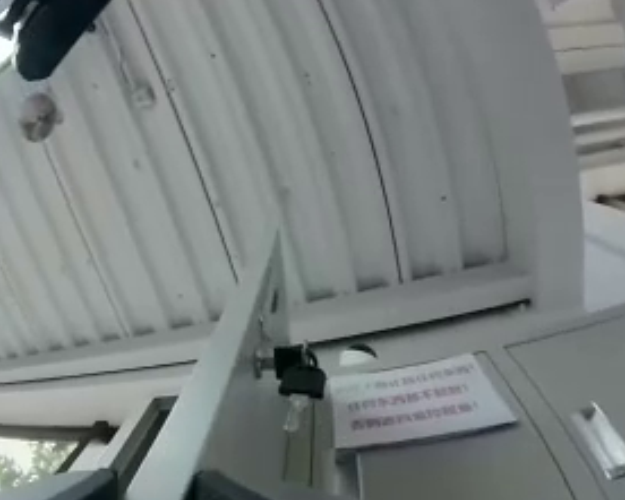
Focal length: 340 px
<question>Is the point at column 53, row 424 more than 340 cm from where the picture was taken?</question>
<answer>Nope</answer>
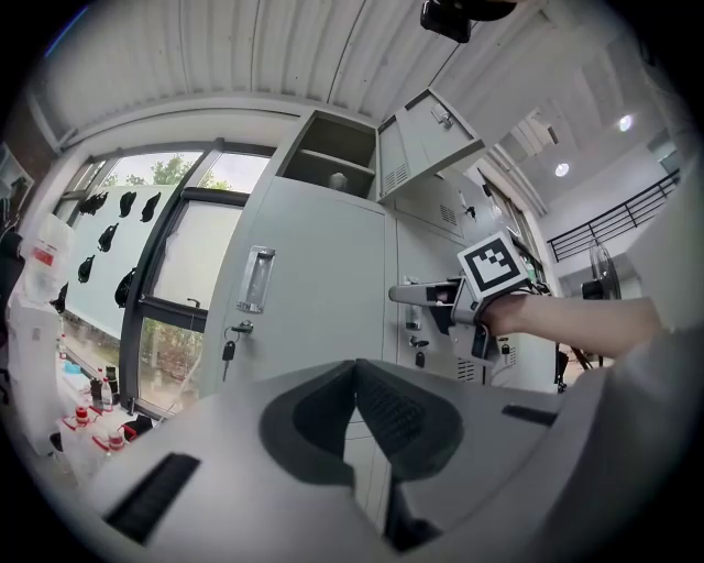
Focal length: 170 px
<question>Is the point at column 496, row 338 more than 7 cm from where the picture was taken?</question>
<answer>Yep</answer>
